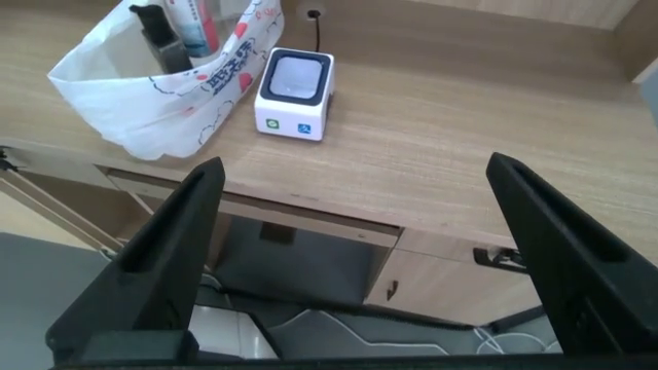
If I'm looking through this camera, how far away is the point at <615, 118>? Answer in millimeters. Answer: approx. 497 mm
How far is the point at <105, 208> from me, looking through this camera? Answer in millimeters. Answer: approx. 945 mm
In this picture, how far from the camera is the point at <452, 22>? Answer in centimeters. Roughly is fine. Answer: approx. 60 cm
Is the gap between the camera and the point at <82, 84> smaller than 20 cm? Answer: no
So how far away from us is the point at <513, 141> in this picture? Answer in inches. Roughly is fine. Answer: approx. 18 in
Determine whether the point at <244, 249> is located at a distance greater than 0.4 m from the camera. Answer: yes
